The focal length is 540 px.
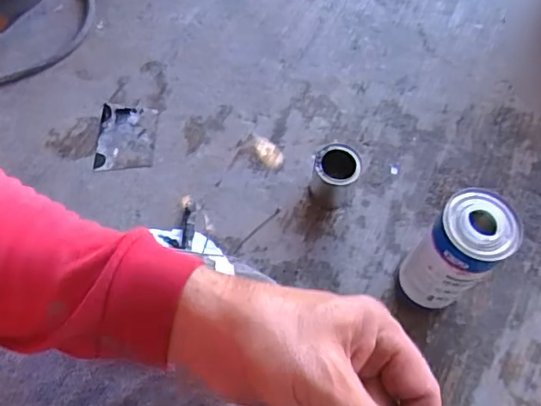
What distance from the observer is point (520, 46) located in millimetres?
967

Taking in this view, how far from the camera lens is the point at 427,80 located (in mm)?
916

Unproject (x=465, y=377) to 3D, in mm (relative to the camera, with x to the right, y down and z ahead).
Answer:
(251, 224, 694)

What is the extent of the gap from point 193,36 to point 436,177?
18.85 inches

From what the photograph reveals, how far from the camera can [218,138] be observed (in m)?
0.853

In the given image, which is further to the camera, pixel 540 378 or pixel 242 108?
pixel 242 108

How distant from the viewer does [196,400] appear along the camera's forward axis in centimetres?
44.4

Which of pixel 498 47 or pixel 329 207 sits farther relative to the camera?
pixel 498 47

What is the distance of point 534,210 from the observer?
32.01 inches

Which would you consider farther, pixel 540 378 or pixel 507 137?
pixel 507 137

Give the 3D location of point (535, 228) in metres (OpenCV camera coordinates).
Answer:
(0.393, 0.038, 0.803)

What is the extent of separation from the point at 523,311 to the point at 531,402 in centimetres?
12.0

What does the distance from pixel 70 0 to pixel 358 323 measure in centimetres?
91.1

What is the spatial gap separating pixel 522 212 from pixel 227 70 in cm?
51.6

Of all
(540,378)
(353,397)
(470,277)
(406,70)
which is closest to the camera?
(353,397)

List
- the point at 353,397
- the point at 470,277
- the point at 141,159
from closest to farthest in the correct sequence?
the point at 353,397 < the point at 470,277 < the point at 141,159

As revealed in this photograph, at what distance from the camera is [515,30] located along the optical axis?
991mm

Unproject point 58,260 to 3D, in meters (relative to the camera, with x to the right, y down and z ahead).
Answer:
(-0.115, 0.031, 0.293)

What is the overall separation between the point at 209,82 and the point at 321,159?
0.827 ft

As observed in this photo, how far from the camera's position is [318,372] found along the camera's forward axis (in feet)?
0.819

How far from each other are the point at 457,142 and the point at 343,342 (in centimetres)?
66.2

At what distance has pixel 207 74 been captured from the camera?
35.33 inches

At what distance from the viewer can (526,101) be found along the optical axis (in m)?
0.899
